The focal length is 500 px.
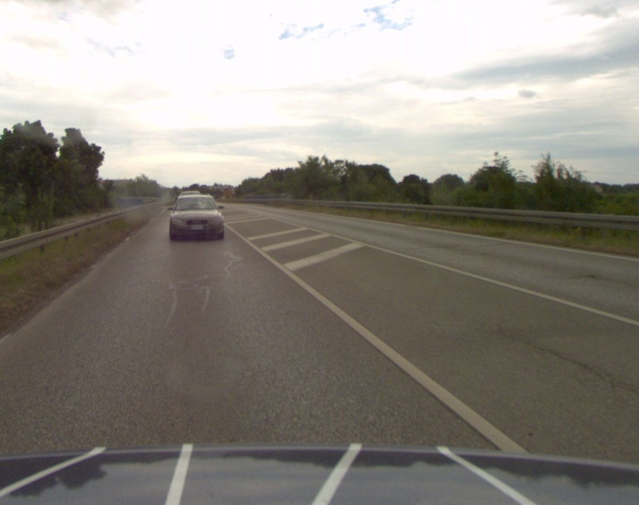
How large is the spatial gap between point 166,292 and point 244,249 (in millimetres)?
5883

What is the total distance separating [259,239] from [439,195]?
9.39 metres

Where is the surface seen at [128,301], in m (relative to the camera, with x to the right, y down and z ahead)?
(-2.92, 0.79, 7.25)

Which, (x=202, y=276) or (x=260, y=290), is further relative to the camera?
(x=202, y=276)

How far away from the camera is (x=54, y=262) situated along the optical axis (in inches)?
368

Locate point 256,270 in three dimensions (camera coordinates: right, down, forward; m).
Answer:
(-1.35, 0.39, 10.26)

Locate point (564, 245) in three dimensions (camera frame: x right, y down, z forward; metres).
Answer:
(5.59, -0.27, 14.02)

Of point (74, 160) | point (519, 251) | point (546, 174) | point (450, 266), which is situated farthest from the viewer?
point (74, 160)

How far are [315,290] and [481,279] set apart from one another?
2944mm

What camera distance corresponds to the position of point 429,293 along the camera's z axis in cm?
822

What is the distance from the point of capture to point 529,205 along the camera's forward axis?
2074 cm

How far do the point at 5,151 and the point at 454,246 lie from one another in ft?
99.9

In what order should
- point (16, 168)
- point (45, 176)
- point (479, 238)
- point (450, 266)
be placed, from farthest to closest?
point (45, 176), point (16, 168), point (479, 238), point (450, 266)

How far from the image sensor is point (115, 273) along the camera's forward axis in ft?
31.5

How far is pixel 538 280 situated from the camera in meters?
9.50

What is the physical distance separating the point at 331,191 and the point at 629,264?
35.7 m

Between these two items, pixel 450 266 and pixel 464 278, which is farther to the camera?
pixel 450 266

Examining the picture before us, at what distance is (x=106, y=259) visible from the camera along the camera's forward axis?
11512 mm

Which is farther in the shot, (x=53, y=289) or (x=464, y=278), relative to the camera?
(x=464, y=278)

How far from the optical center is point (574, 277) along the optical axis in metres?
9.91

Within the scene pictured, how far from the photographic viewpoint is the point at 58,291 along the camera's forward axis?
24.8 feet

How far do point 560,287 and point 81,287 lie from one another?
7.71m

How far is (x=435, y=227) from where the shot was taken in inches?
769
